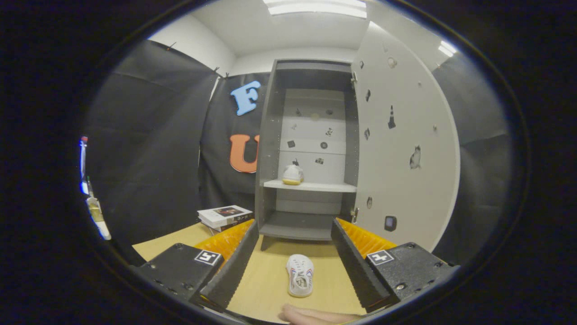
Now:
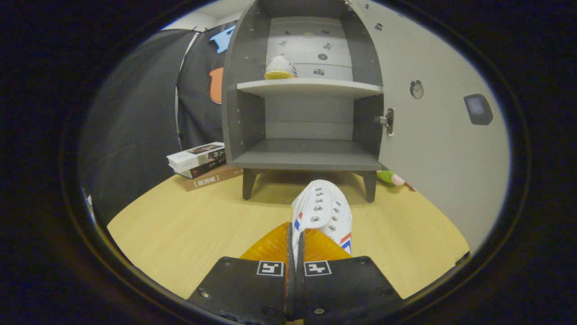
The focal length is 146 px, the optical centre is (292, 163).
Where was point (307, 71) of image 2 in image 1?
[310, 160]
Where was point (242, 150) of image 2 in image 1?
[263, 223]
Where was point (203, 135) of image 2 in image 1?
[220, 193]
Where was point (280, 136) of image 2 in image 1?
[286, 209]
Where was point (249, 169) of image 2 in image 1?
[267, 236]
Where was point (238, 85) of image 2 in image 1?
[264, 184]
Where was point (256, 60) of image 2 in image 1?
[274, 152]
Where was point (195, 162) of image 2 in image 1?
[225, 222]
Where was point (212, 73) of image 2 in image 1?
[232, 138]
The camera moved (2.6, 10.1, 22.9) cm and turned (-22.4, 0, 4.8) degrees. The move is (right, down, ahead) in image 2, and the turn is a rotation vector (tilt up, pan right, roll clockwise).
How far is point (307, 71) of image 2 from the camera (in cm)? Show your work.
In image 1: (310, 160)
Lens distortion: too large to triangulate
Depth by eye: about 46.6 cm
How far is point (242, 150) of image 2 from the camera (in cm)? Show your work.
In image 1: (263, 223)
Lens distortion: too large to triangulate
Depth by eye: about 37.3 cm
